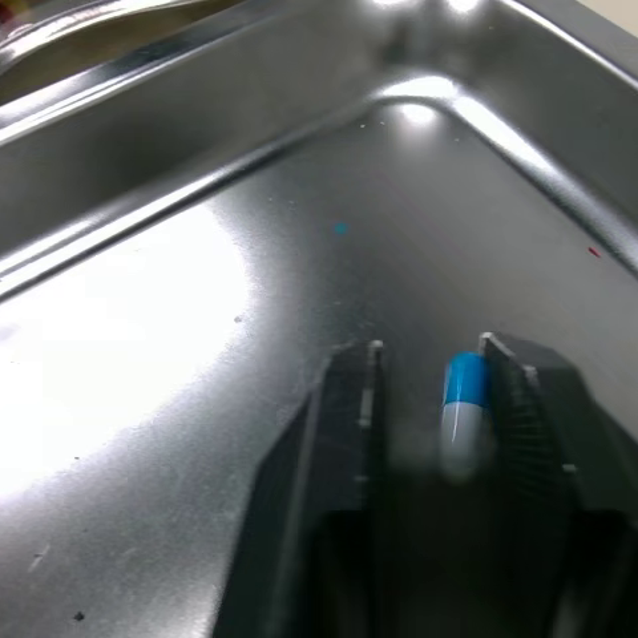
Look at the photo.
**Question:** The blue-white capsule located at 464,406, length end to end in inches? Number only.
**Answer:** 1.0

